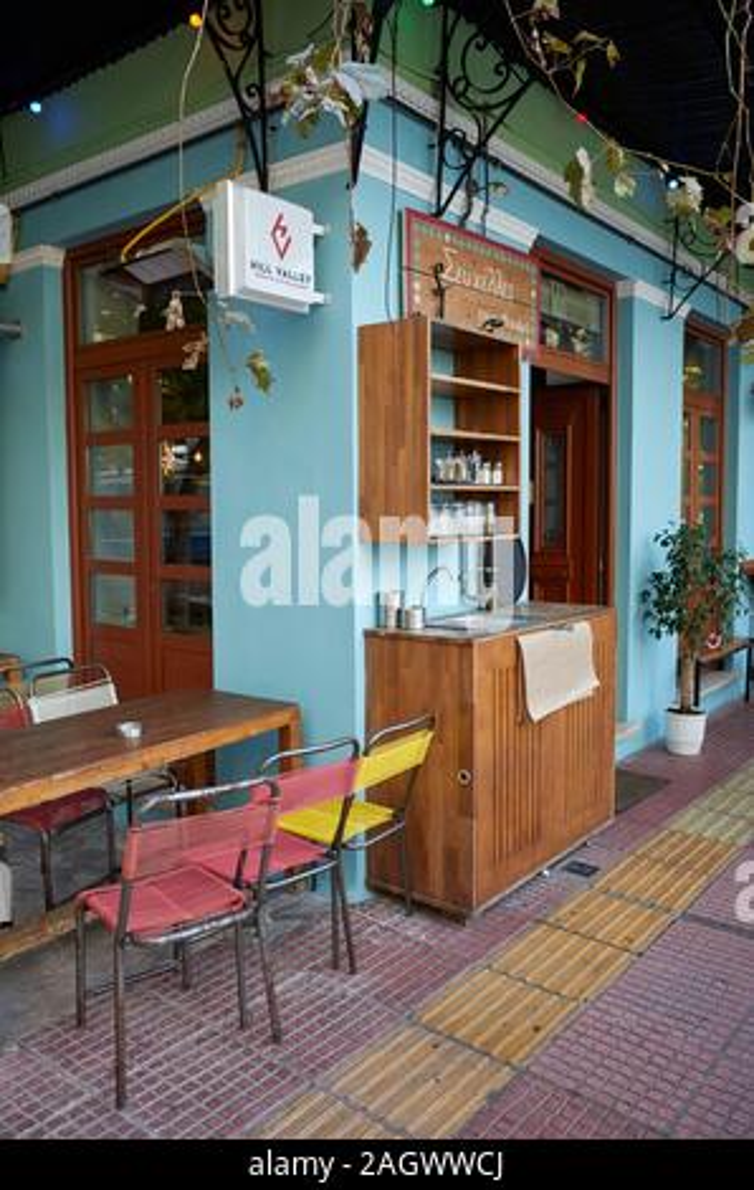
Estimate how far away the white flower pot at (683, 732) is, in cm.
542.6
